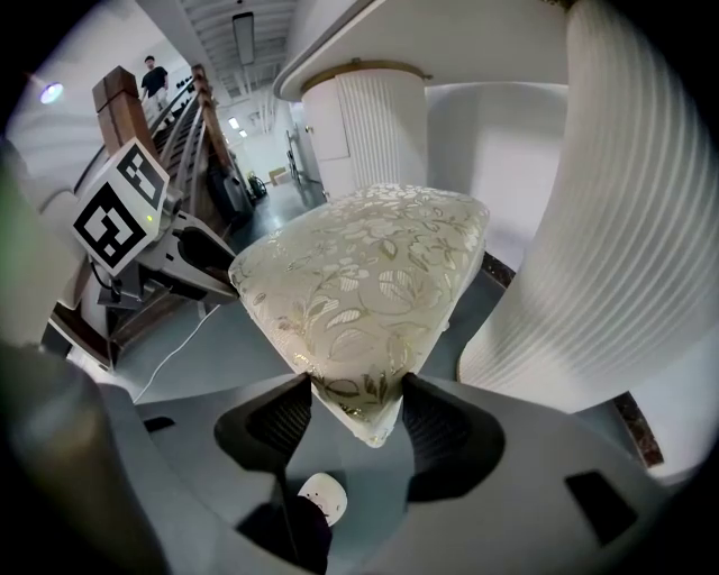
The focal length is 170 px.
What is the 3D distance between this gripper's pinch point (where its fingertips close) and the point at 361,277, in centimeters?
6.2

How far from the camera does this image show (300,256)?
0.130m

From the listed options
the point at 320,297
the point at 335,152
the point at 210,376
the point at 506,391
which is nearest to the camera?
the point at 320,297

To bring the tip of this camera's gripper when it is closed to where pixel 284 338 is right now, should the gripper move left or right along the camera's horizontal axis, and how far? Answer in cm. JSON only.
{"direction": "left", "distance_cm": 4.0}

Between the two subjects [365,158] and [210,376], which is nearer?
[365,158]

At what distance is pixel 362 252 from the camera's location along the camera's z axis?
12.2 centimetres

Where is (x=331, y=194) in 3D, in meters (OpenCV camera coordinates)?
(-0.096, -0.329, 0.535)

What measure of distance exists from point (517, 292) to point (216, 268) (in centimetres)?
44.8

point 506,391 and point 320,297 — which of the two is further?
point 506,391

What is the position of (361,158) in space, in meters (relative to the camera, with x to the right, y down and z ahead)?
(0.004, -0.360, 0.397)

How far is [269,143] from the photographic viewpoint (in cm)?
298.1

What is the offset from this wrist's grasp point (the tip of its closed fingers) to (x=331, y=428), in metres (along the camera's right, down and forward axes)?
(-0.064, 0.297, 0.253)

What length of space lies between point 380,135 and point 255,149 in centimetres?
471.2

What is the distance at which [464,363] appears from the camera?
0.379 meters

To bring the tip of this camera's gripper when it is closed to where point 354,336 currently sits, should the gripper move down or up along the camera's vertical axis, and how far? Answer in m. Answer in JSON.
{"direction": "up", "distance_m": 0.027}

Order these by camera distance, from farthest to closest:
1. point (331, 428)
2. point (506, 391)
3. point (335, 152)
point (335, 152) → point (331, 428) → point (506, 391)

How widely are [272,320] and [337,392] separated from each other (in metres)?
0.063

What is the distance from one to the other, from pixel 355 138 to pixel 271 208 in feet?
6.771

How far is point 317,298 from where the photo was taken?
0.108 m

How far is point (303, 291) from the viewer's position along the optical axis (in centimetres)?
11.2

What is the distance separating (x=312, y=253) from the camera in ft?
0.426

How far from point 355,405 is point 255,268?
5.08 inches

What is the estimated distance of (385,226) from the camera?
5.31 inches

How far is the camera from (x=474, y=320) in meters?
0.518

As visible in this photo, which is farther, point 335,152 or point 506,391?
point 335,152

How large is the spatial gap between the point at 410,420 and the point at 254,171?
5.167m

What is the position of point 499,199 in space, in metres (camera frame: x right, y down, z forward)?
(0.509, -0.333, 0.473)
